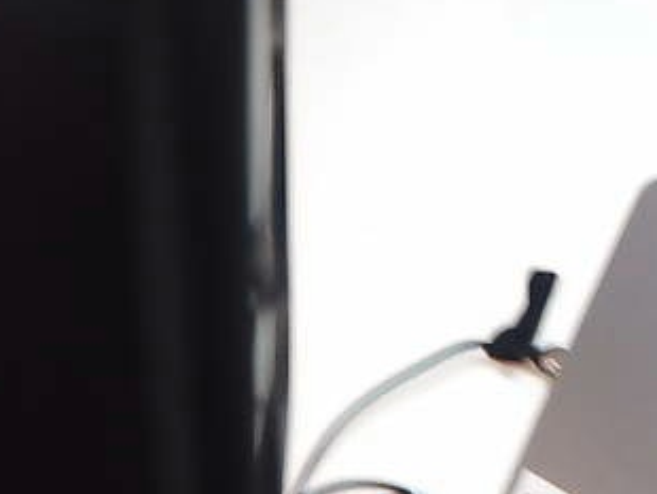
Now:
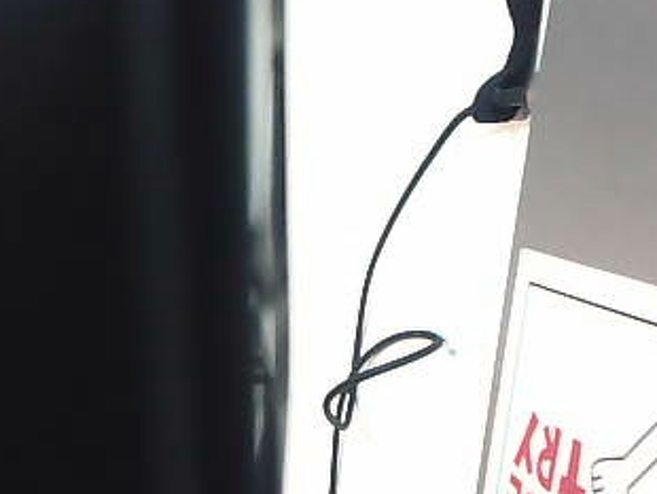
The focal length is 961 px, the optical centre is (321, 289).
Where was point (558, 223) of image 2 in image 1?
[566, 463]
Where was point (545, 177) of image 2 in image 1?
[559, 428]
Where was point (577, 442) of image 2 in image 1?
out of view
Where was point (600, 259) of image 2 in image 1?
out of view
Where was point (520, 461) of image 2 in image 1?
out of view
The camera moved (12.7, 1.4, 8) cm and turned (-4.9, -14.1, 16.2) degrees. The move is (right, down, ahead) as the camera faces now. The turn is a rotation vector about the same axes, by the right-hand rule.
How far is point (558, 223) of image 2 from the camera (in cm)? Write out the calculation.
Match in image 1: (566, 463)
Lens distortion: small
Without the rotation = (566, 463) rotated by (4.9, 14.1, -16.2) degrees = (867, 276)
Disparity in x = 867 - 558 = 309 px
Pixels from centre = 867 - 321 = 546 px
Depth = (focal length * move right - pixels from centre * move ahead) / disparity = (961 * 12.7 - 546 * 8) / 309 = (12204.7 - 4368) / 309 = 7836.7 / 309 = 25.4 cm
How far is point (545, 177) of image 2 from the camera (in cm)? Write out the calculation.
Match in image 1: (559, 428)
Lens distortion: small
Without the rotation = (559, 428) rotated by (4.9, 14.1, -16.2) degrees = (848, 241)
Disparity in x = 848 - 545 = 303 px
Pixels from centre = 848 - 321 = 527 px
Depth = (focal length * move right - pixels from centre * move ahead) / disparity = (961 * 12.7 - 527 * 8) / 303 = (12204.7 - 4216) / 303 = 7988.7 / 303 = 26.4 cm
